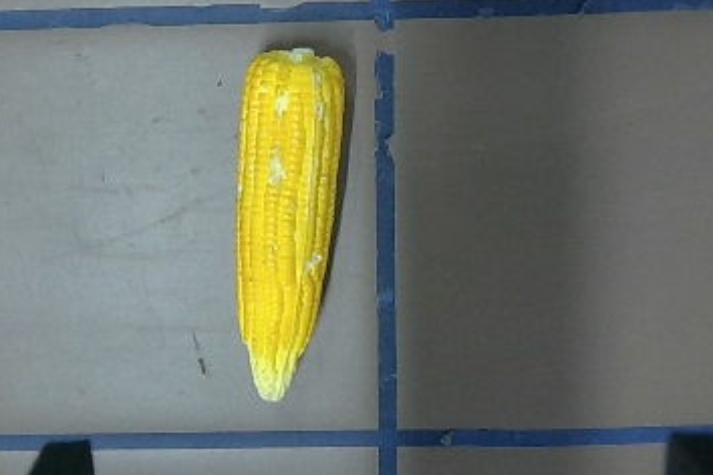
the corn grasp width - 47 millimeters
the corn length - 182 millimeters
measured depth of the corn - 438 millimeters
